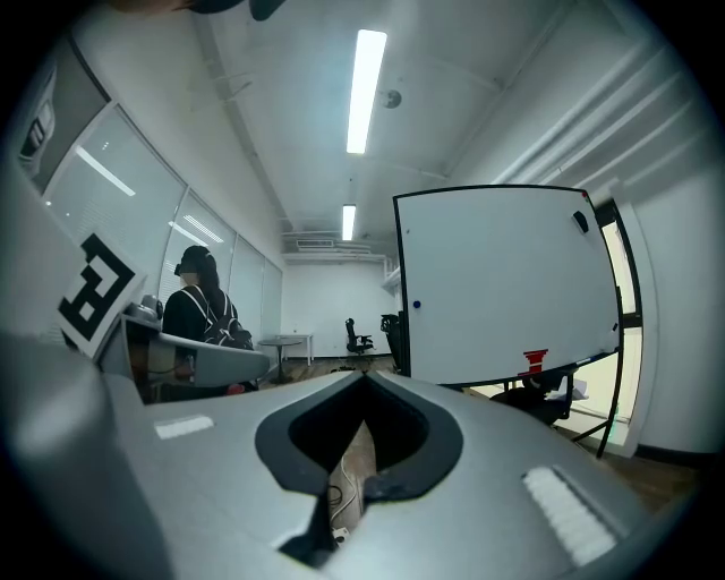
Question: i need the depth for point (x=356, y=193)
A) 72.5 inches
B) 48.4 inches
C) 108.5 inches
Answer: C)

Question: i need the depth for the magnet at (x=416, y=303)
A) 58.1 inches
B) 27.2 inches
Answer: B)

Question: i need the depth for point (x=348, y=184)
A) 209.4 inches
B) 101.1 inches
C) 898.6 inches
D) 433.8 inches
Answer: B)

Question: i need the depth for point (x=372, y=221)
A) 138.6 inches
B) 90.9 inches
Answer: A)

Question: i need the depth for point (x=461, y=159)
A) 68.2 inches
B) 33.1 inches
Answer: A)

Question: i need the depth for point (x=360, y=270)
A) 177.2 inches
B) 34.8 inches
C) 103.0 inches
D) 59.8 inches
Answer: A)

